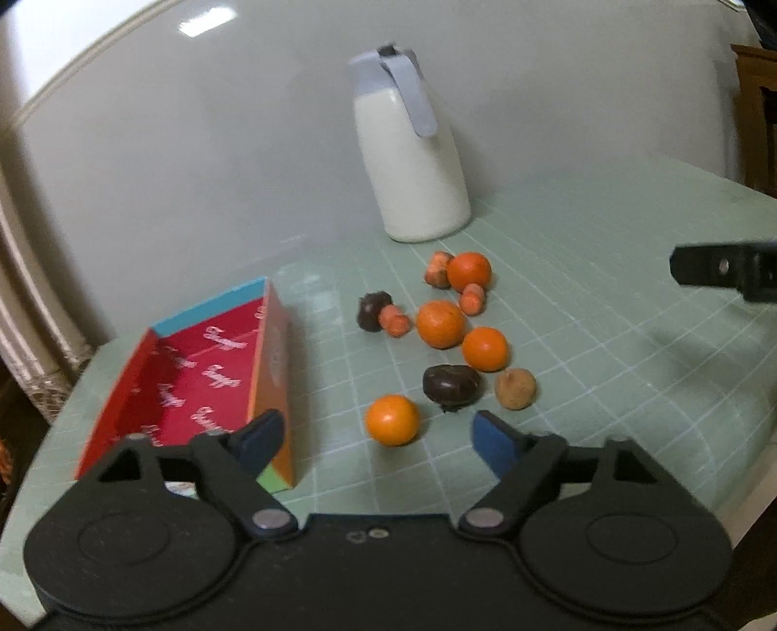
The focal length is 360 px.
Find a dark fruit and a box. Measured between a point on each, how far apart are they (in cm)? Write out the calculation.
Dark fruit: at (451, 386), depth ≈ 21.7 cm
Box: at (209, 367), depth ≈ 36.2 cm
Gap across the image ≈ 23.1 cm
Depth gap = 36.2 − 21.7 = 14.5 cm
Straight-line distance = √(gap across the image² + depth gap²) = √(23.1² + 14.5²) = 27.3 cm
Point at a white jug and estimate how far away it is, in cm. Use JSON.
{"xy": [406, 139], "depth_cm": 39.0}
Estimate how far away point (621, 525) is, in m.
0.049
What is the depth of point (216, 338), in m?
0.393
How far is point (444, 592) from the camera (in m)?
0.043
